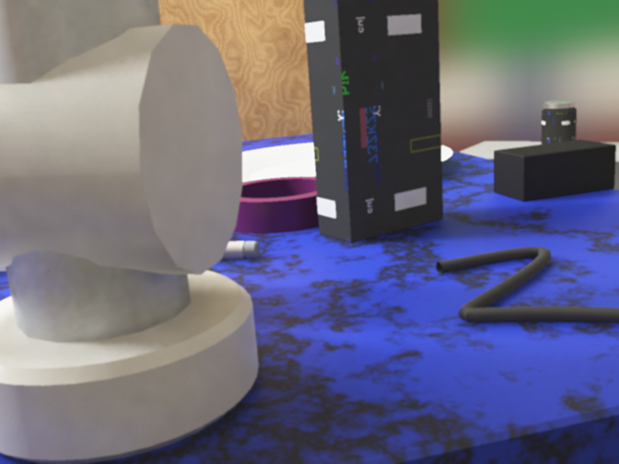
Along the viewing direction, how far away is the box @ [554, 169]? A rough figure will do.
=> 0.54 m
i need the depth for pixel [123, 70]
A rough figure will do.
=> 0.21 m
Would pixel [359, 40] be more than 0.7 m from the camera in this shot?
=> no
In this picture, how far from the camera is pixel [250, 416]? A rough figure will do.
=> 0.25 m
